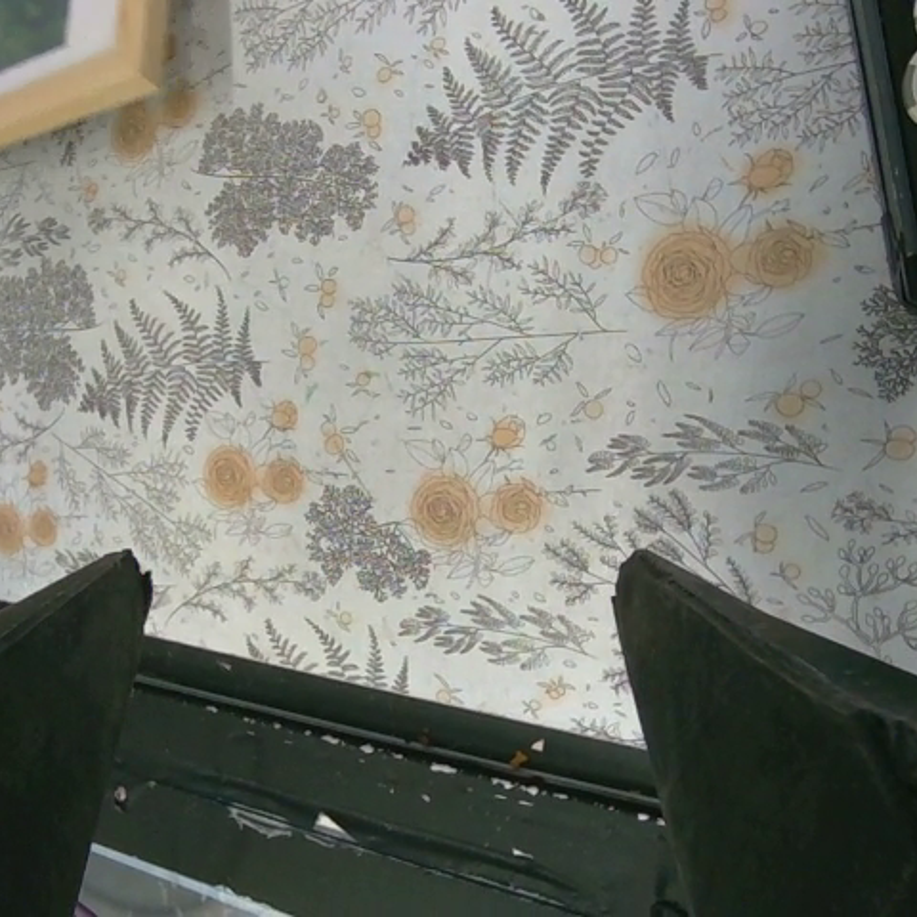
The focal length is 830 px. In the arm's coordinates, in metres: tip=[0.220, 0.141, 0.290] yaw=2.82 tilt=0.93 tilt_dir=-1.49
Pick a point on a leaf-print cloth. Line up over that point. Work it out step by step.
Leaf-print cloth: pixel (411, 323)
Where the gripper would land: (659, 481)
Error right in the image: about -0.132 m
Error up in the image: about 0.086 m
Image right, in the arm's axes = (cos(yaw), sin(yaw)) = (cos(2.82), sin(2.82)) = (-0.949, 0.316)
Image up, in the arm's axes = (-sin(yaw), cos(yaw)) = (-0.316, -0.949)
Move = error right * image right + error up * image up = -0.132 * (-0.949, 0.316) + 0.086 * (-0.316, -0.949) = (0.098, -0.123) m
Goal = tip + move = (0.220, 0.141) + (0.098, -0.123) = (0.318, 0.018) m
Length of the move = sqrt(0.098^2 + (-0.123)^2) = 0.157 m
Lined up already (within 0.02 m)? 0.157 >= 0.02, so no
